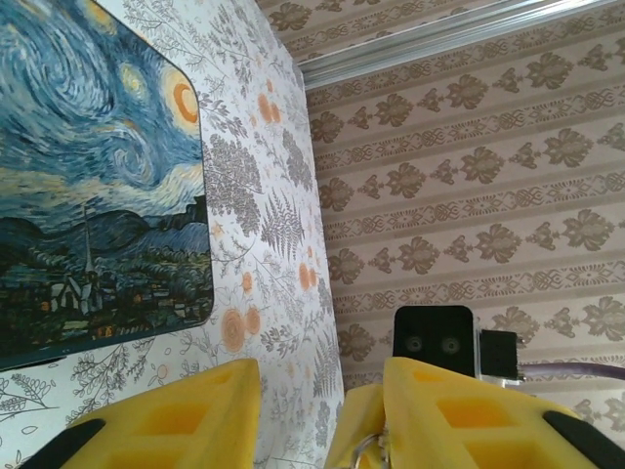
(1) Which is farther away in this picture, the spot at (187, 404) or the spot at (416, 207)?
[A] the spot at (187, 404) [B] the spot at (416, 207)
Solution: B
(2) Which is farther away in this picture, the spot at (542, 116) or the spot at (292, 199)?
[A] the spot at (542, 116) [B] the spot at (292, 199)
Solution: A
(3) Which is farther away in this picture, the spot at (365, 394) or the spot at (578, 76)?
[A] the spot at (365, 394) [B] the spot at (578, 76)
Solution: B
